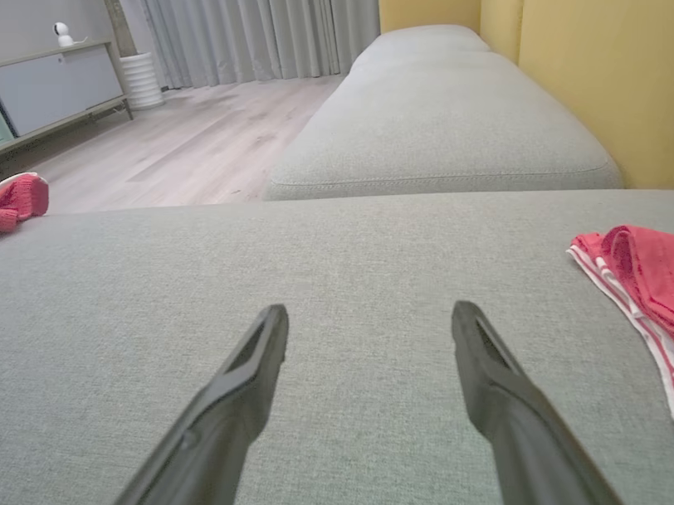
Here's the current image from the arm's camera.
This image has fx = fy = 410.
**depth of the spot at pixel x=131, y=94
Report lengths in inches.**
124.0 inches

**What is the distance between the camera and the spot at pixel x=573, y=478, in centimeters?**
5.7 centimeters

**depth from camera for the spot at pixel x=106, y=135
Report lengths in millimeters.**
2693 millimeters

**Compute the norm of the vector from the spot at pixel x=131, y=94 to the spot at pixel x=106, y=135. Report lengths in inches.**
24.5 inches

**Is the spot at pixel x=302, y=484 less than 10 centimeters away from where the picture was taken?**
no

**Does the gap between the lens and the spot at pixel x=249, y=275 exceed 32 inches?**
no

